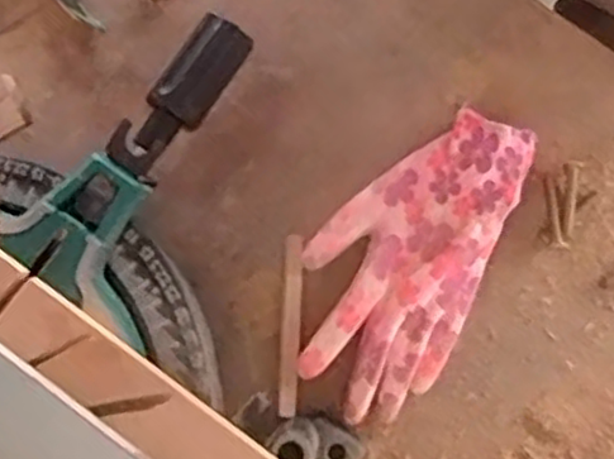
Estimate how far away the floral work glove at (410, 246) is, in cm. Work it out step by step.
Opposite edges: (479, 113), (344, 421)
Real size ≈ 22.4 cm
Size in pixels = √((479 − 344)² + (421 − 113)²) = 336 px
Focal length ≈ 810 px
Distance = focal length × real size / size in pixels = 810 × 22.4 / 336 = 54.0 cm
